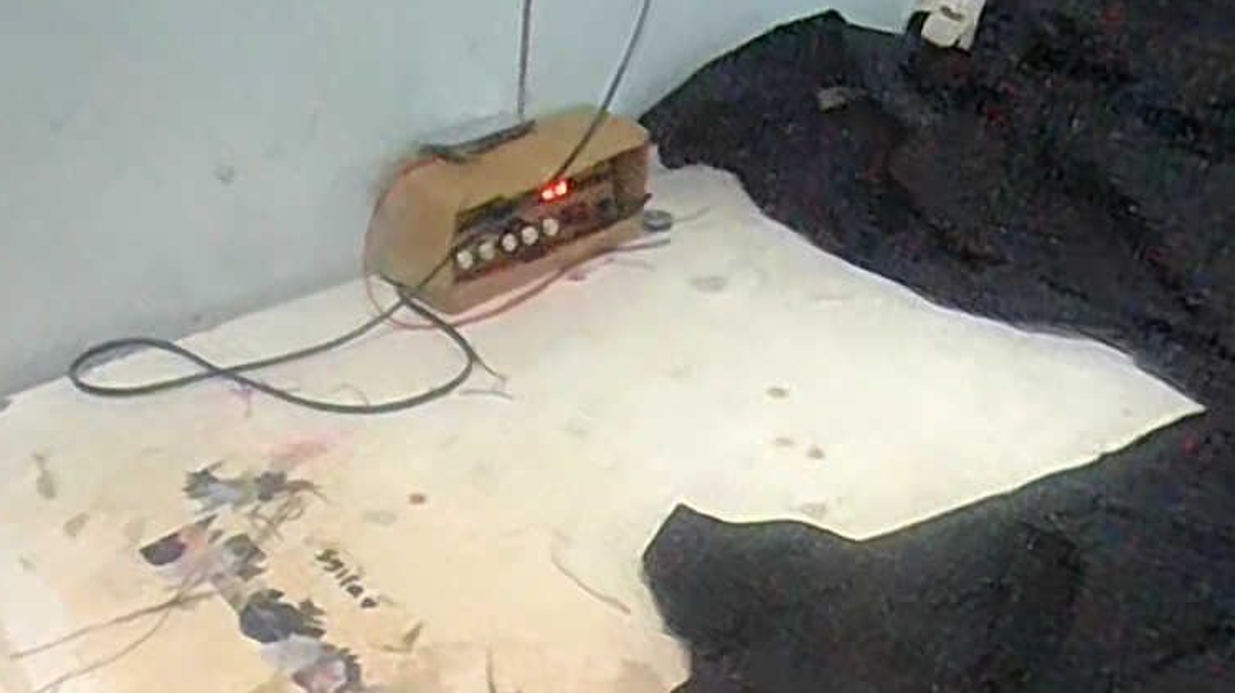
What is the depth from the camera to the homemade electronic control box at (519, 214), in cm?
75.9
